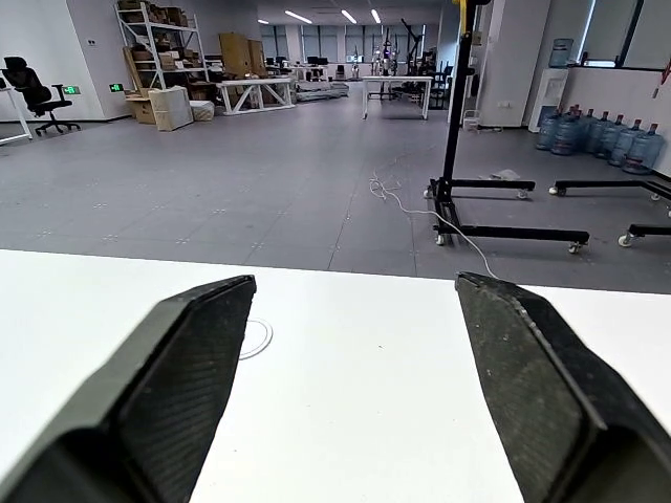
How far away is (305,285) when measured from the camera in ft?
1.361

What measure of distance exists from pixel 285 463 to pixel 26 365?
0.282m

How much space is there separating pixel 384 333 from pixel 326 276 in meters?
0.129

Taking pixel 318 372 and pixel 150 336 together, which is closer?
pixel 150 336

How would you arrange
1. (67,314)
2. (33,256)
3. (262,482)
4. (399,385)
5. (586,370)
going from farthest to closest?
(33,256)
(67,314)
(399,385)
(262,482)
(586,370)

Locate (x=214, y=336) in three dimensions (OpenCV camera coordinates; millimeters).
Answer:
(-32, 17, 77)

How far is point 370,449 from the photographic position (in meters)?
0.240

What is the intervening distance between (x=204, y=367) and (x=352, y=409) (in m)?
0.221

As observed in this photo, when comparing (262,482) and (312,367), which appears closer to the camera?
(262,482)

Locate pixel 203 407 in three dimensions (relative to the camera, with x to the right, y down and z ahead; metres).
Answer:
(-0.032, 0.031, 0.071)

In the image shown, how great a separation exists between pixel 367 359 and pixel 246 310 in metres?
0.234

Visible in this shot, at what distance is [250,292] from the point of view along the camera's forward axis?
0.326 ft

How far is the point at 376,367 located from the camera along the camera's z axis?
0.997ft

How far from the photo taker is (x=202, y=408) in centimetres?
7.1

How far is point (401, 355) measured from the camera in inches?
12.39

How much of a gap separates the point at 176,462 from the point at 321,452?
0.664 ft

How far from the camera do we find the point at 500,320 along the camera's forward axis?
2.93 inches

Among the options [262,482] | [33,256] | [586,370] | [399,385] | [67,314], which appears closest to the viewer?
[586,370]

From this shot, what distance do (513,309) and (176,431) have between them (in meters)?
0.074

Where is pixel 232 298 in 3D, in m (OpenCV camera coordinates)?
(-0.032, 0.009, 0.087)

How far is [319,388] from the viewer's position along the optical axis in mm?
284

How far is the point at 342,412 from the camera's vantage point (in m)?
0.265
